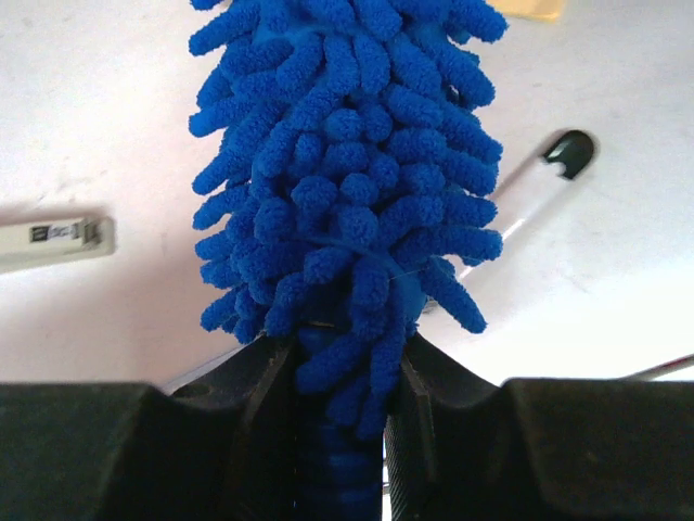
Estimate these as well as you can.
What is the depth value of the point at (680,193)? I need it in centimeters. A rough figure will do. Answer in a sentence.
The distance from the camera to the point at (680,193) is 28 cm.
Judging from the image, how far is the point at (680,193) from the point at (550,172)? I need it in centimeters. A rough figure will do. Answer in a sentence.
A string stretched from the point at (680,193) to the point at (550,172) would measure 9 cm.
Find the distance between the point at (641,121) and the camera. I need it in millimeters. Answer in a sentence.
The camera sees the point at (641,121) at a depth of 288 mm.
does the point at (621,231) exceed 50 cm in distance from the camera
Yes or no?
No.
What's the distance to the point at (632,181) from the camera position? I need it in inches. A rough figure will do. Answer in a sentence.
The point at (632,181) is at a depth of 11 in.
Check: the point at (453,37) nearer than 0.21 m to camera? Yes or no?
Yes.
